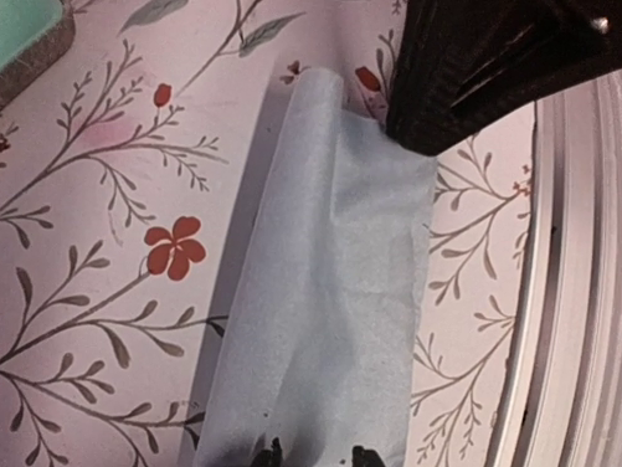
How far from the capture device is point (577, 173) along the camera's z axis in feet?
0.547

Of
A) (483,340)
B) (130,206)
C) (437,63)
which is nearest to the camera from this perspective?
(437,63)

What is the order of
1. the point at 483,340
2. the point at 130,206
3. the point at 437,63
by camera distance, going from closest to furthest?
the point at 437,63 < the point at 130,206 < the point at 483,340

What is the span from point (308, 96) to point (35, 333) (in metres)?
0.102

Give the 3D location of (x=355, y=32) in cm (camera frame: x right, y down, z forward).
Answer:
(1.6, -7.5, 14.5)

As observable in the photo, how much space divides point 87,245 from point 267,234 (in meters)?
0.052

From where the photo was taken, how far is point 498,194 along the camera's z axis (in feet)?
0.493

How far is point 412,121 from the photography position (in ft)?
0.353

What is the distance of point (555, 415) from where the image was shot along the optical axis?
141 mm

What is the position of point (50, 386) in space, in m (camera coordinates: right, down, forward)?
(-0.074, 0.042, 0.098)

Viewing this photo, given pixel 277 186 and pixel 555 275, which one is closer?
pixel 277 186

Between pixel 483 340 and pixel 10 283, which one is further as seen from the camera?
pixel 483 340

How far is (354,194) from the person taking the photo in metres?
0.130

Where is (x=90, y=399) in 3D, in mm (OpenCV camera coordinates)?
(-62, 46, 101)

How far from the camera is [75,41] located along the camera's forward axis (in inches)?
4.59

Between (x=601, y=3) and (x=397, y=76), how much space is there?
2.26 inches

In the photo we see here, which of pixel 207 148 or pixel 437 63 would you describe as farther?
pixel 207 148

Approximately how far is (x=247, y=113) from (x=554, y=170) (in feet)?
0.426

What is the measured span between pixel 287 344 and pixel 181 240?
42 millimetres

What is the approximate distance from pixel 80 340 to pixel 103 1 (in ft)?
0.369

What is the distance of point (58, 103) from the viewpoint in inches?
4.42

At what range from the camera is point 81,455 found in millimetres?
97

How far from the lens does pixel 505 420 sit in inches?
5.29
